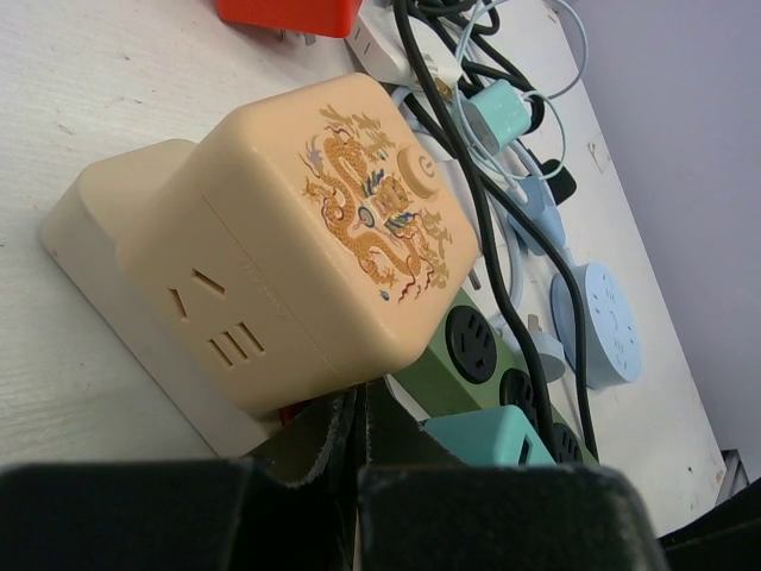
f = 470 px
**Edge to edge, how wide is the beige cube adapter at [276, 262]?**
0.053 meters

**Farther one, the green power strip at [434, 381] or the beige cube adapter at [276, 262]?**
the green power strip

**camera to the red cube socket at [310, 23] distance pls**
0.198 meters

